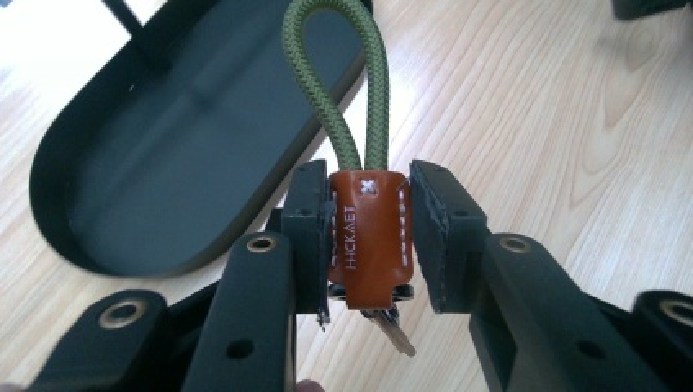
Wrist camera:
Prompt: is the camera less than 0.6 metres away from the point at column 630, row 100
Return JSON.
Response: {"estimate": true}

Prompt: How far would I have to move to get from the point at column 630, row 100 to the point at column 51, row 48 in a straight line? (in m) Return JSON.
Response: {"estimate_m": 0.477}

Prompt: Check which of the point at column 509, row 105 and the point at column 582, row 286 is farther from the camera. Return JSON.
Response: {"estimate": "point at column 509, row 105"}

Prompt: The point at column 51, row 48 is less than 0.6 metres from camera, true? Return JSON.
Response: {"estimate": true}

